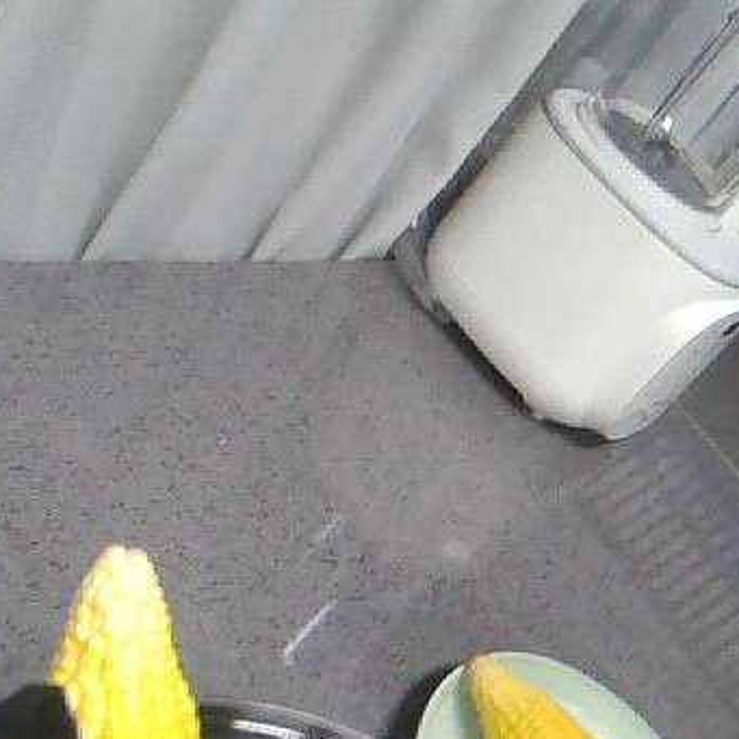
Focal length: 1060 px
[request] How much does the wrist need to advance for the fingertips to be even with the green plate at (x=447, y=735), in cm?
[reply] 31 cm more.
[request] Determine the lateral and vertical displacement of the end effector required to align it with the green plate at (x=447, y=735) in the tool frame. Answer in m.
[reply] It's 0.01 m to the right and 0.23 m down.
